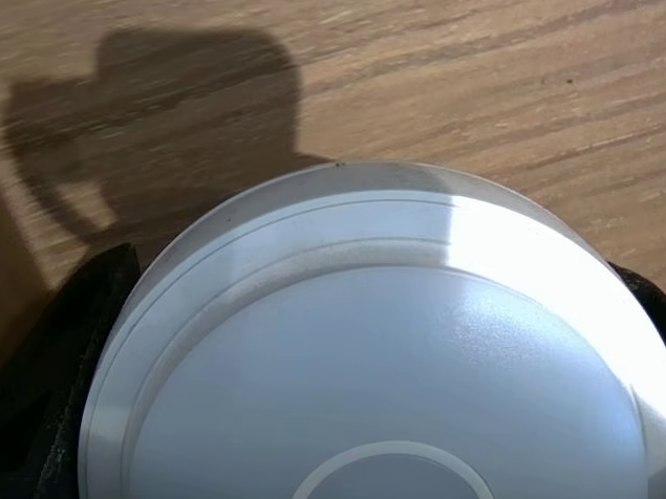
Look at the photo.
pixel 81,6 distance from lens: 0.164 m
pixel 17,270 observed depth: 0.169 m
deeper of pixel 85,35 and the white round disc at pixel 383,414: Pixel 85,35
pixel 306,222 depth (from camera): 0.075 m
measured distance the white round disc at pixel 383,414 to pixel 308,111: 0.117 m
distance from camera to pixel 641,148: 0.192 m
